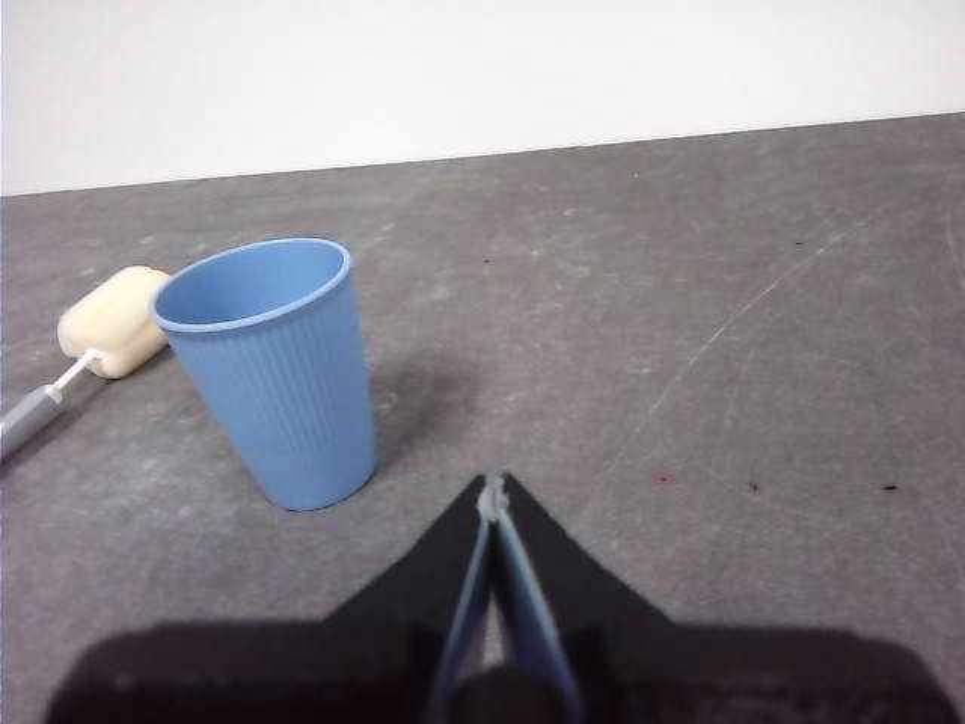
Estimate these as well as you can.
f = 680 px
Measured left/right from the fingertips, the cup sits 87 mm to the left.
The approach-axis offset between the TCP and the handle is 242 mm.
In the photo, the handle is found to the left of the gripper.
